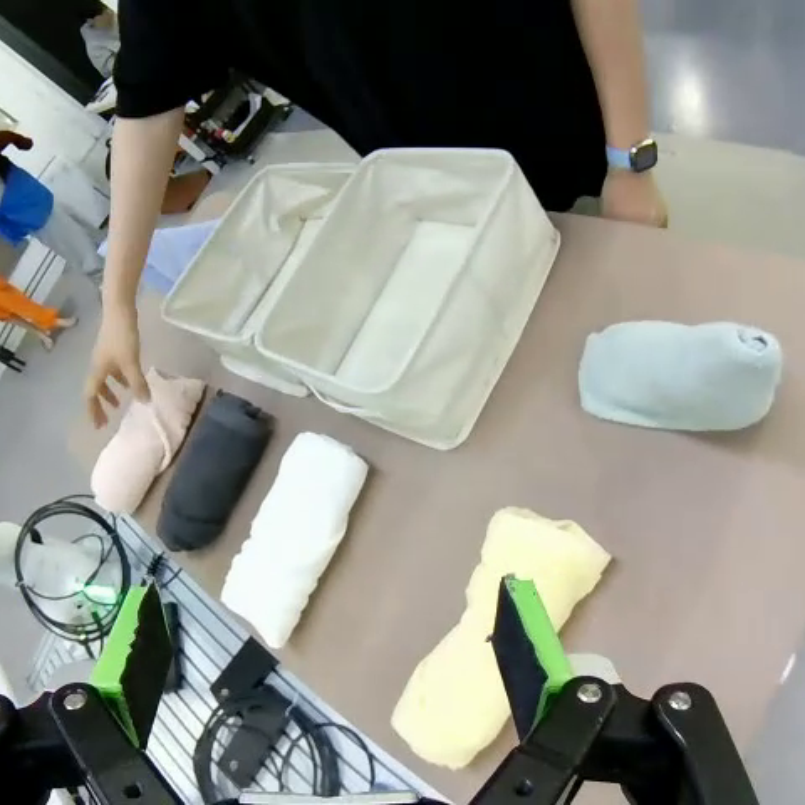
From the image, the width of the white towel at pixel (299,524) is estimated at 9 centimeters.
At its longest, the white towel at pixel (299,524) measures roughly 21 centimeters.
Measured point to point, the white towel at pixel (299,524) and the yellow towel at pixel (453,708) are 25 centimeters apart.
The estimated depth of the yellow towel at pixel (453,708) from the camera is 44 centimeters.
